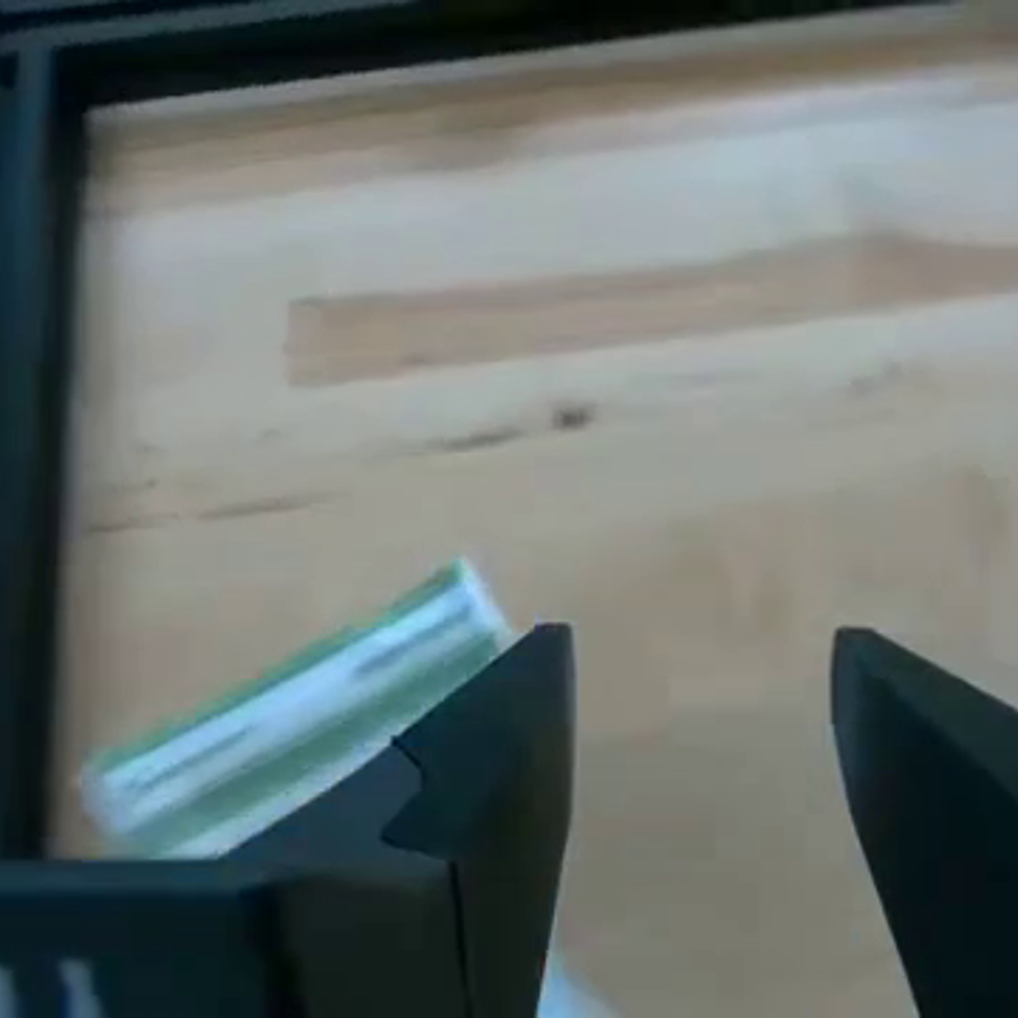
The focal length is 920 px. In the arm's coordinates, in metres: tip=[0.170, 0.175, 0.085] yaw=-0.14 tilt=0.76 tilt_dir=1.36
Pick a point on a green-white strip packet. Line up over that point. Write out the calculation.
Green-white strip packet: pixel (298, 728)
Going straight down, the gripper lands at: (655, 781)
Offset right in the picture ≈ -0.077 m
Offset up in the picture ≈ 0.011 m
Picture right, in the arm's axes = (cos(yaw), sin(yaw)) = (cos(-0.14), sin(-0.14)) = (0.990, -0.140)
Picture up, in the arm's axes = (-sin(yaw), cos(yaw)) = (0.140, 0.990)
Move = offset right × picture right + offset up × picture up = -0.077 × (0.990, -0.140) + 0.011 × (0.140, 0.990) = (-0.075, 0.022) m
Target = tip + move = (0.170, 0.175) + (-0.075, 0.022) = (0.095, 0.197) m
Length of the move = √((-0.075)² + 0.022²) = 0.078 m
Lined up already (within 0.02 m)? 0.078 ≥ 0.02, so no
